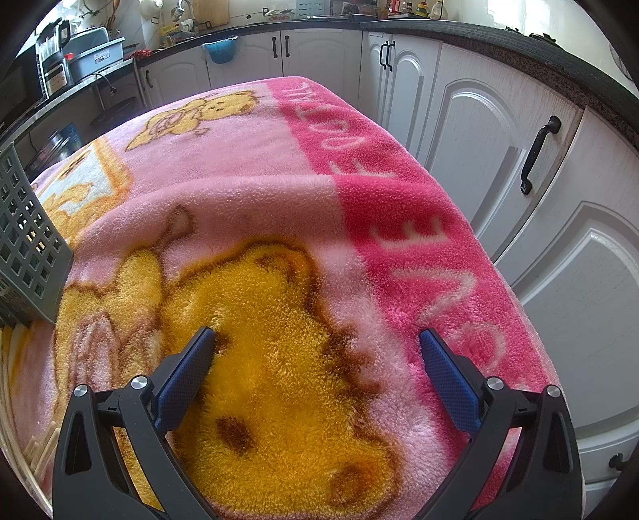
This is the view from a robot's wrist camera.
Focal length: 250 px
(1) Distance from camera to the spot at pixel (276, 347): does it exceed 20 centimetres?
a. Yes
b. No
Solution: b
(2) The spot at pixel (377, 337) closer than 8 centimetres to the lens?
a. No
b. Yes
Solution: a
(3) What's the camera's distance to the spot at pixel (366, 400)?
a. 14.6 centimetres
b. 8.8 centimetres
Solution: b
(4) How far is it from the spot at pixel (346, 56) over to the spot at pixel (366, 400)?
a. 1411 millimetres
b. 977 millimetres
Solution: a
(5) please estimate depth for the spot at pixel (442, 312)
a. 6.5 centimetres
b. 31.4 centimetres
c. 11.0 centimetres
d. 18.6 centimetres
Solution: c
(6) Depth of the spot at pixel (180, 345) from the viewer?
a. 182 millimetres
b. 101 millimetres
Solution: b
